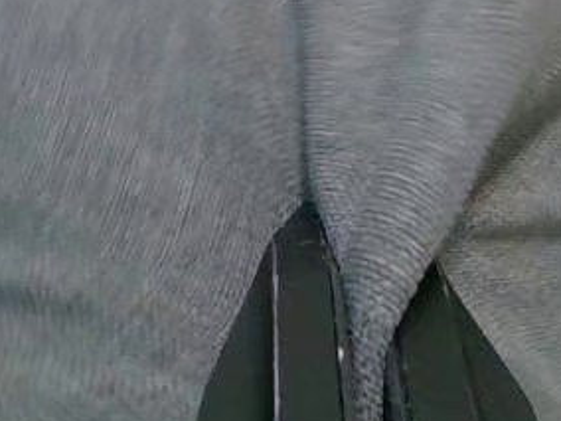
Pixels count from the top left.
**Question:** Give me the depth of pixel 370,285. Round it. Say it as you would aloud.
**Answer:** eight centimetres

**Question:** Pixel 76,368 is how far from the camera? Round it. Say it as you would aloud.
**Answer:** eleven centimetres

**Question:** Pixel 218,8 closer than 8.3 centimetres to the lens? (Y/N)
**Answer:** N

**Question:** Give me the depth of pixel 113,125. Round it. Say it as you would aloud.
**Answer:** eleven centimetres

**Question:** how far between pixel 370,285 and pixel 218,8
Round it. Say it as you would aloud.
**Answer:** five centimetres

**Question:** What's the camera depth reading for pixel 453,121? Round it. Say it as you would aloud.
**Answer:** ten centimetres

**Question:** How far back from the lens is pixel 291,16? Round it. Say it as you would aloud.
**Answer:** eleven centimetres

**Question:** So how far away from us is pixel 486,210 in this picture? Round it. Say it as you would aloud.
**Answer:** eleven centimetres

